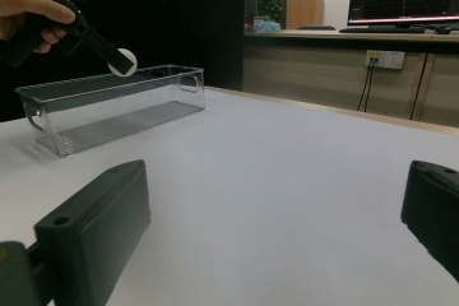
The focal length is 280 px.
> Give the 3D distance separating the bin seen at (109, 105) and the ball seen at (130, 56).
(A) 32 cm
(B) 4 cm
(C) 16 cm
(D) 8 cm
D
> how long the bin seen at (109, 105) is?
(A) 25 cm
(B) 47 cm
A
